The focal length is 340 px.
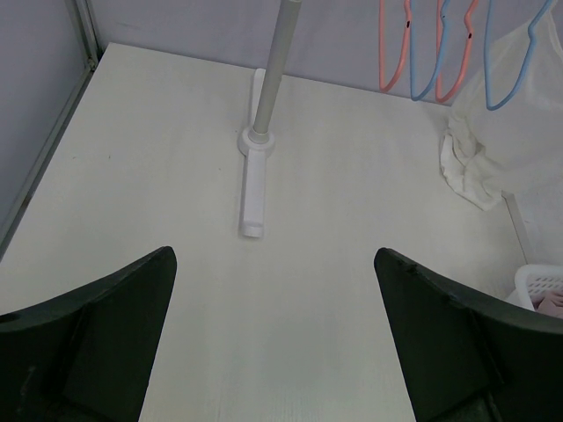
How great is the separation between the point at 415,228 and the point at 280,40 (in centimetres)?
36.4

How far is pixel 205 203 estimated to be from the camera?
0.519 meters

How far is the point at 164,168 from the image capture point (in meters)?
0.538

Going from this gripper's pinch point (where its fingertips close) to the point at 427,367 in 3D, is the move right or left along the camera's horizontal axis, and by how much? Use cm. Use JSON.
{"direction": "right", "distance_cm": 4.5}

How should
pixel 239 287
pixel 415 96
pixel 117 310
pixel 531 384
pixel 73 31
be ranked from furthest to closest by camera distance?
pixel 415 96 → pixel 73 31 → pixel 239 287 → pixel 117 310 → pixel 531 384

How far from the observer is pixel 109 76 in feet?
2.029

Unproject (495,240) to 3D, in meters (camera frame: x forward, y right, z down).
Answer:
(0.598, 0.375, 0.046)

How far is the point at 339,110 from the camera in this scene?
69.9 centimetres

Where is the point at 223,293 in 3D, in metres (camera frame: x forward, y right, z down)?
(0.452, -0.078, 0.104)

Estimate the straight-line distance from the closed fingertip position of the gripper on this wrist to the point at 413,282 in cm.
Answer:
5.9

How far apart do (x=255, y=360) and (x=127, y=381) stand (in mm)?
339

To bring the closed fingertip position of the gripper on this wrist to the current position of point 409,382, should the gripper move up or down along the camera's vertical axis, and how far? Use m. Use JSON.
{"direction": "down", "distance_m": 0.038}

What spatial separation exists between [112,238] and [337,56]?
1.766 ft

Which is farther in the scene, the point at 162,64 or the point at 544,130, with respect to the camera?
the point at 162,64

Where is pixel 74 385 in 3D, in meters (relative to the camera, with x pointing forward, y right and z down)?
(0.077, -0.047, 0.039)

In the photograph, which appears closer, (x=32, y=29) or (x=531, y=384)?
(x=531, y=384)

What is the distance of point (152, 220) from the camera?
19.19 inches

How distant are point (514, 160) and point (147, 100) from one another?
0.637 metres

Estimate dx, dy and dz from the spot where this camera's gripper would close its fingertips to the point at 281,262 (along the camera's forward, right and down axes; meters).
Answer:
(0.343, -0.001, 0.050)

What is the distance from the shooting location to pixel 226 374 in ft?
1.317

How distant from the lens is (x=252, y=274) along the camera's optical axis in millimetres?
474

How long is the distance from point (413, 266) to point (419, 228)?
1.624ft

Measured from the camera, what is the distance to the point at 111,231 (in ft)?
1.527

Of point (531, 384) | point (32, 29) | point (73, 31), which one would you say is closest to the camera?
point (531, 384)

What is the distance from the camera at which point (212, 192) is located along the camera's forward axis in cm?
53.1

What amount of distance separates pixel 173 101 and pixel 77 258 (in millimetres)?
323
